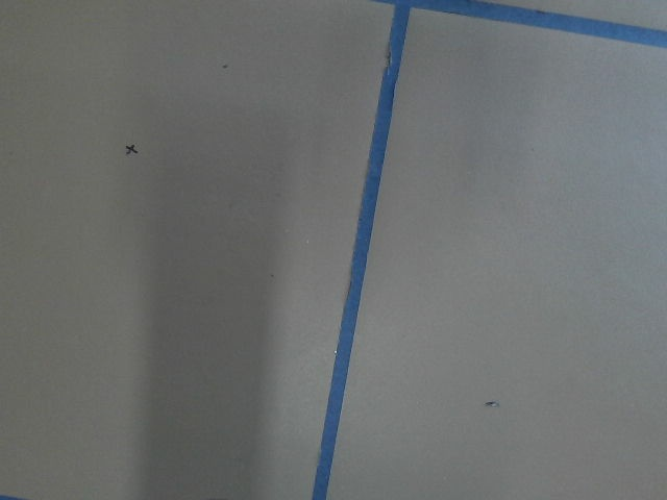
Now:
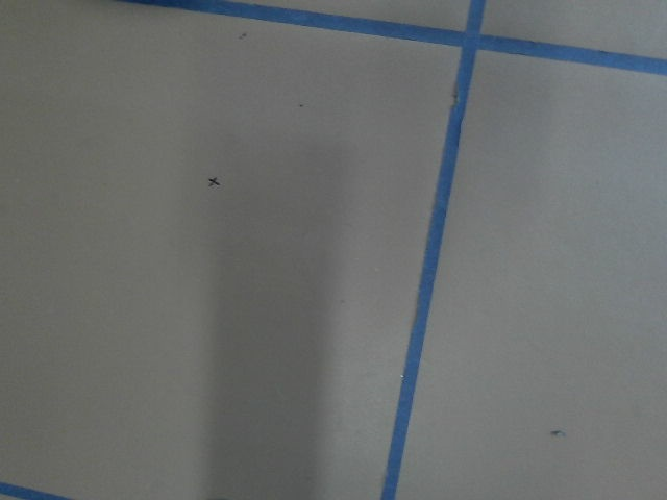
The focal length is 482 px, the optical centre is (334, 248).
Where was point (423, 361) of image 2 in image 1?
[357, 336]
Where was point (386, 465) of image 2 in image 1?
[320, 442]
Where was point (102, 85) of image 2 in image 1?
[5, 42]
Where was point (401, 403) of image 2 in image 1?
[336, 379]
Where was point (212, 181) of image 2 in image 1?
[129, 149]
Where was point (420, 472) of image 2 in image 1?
[356, 448]
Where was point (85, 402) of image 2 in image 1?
[1, 387]
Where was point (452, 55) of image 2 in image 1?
[385, 13]
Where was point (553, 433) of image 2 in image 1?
[488, 404]
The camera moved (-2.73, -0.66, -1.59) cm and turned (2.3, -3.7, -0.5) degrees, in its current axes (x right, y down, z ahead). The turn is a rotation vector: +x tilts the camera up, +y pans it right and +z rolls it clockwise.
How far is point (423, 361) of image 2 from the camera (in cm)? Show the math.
Same point in image 1: (357, 336)
Lens distortion: small
Corrected for the turn = (357, 336) rotated by (-2.3, 3.7, 0.5) degrees = (388, 357)
Parallax in x = 388 − 423 = -35 px
Pixels from centre = 388 − 334 = 54 px
Depth = (focal length × move right − pixels from centre × move ahead) / parallax = (482 × (-2.73) − 54 × (-1.59)) / (-35) = (-1315.86 − (-85.86)) / (-35) = -1230 / (-35) = 35.1 cm
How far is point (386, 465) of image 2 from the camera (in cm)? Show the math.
Same point in image 1: (320, 442)
Lens distortion: small
Corrected for the turn = (320, 442) rotated by (-2.3, 3.7, 0.5) degrees = (349, 465)
Parallax in x = 349 − 386 = -37 px
Pixels from centre = 349 − 334 = 15 px
Depth = (focal length × move right − pixels from centre × move ahead) / parallax = (482 × (-2.73) − 15 × (-1.59)) / (-37) = (-1315.86 − (-23.85)) / (-37) = -1292.01 / (-37) = 34.9 cm
